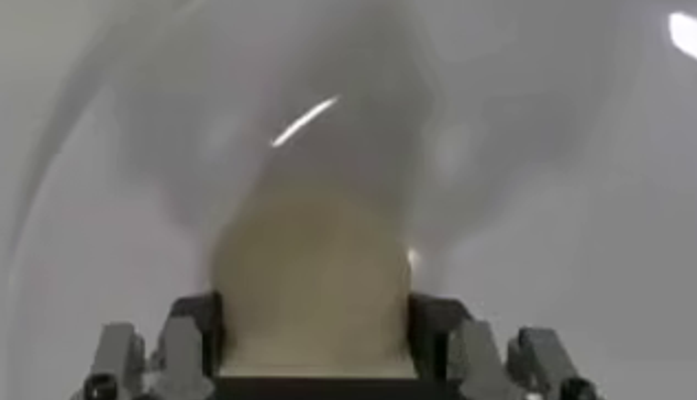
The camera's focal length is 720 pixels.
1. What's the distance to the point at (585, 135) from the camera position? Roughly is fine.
It's roughly 26 cm from the lens.
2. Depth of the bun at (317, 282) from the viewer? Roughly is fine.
I'd say 23 cm.
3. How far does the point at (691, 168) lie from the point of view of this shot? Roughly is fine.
Looks like 27 cm.
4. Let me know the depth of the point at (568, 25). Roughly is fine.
Somewhere near 25 cm.
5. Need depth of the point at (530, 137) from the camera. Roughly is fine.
26 cm from the camera.
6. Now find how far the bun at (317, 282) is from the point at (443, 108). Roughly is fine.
That's roughly 8 cm.
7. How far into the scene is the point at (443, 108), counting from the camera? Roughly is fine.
Close to 25 cm.
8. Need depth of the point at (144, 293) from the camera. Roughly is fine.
25 cm.
